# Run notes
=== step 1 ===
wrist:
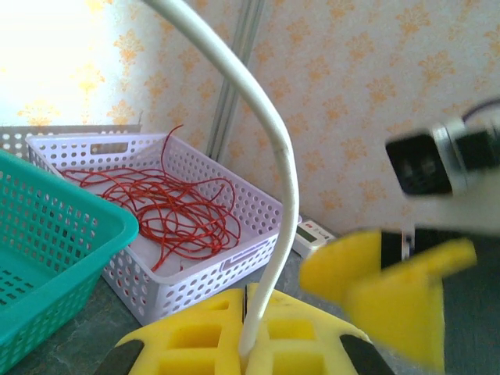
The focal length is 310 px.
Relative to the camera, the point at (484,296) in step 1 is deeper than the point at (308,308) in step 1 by 4.2 cm.
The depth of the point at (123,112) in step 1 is 59.5 cm.
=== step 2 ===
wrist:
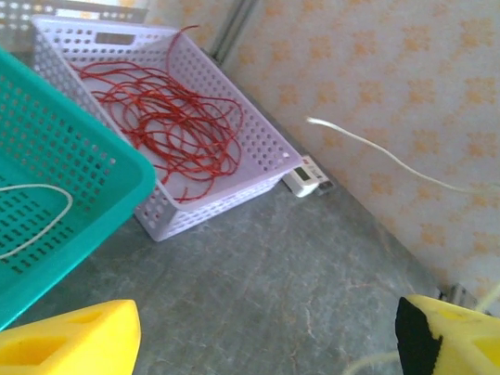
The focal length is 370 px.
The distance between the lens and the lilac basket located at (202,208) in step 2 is 39.8 cm.
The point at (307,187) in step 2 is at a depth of 63.0 cm.
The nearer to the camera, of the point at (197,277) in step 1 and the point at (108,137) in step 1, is the point at (197,277) in step 1.
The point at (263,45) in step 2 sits 81.5 cm from the camera.
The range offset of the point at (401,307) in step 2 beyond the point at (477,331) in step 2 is 2.0 cm.
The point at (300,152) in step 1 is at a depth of 70.7 cm.
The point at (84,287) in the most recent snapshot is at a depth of 36.1 cm.
